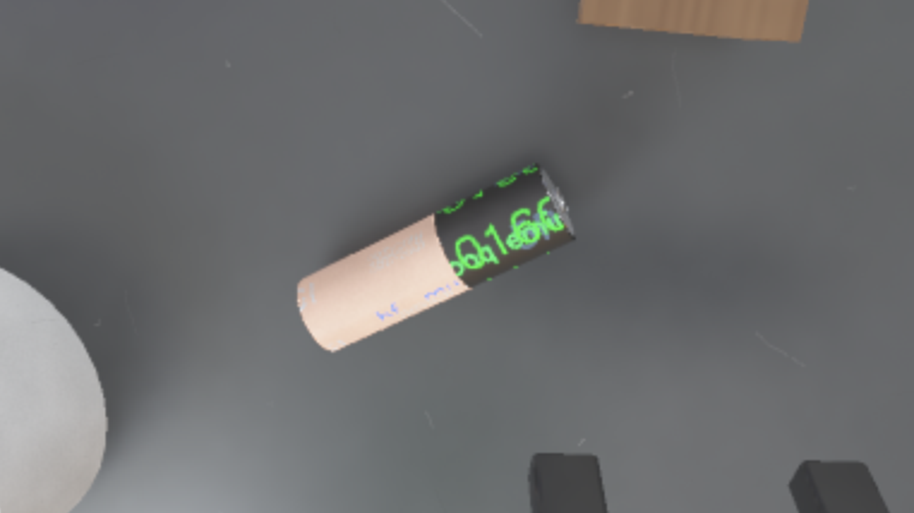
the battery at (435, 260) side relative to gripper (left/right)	left
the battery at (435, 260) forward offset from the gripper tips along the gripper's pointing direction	6.7 centimetres
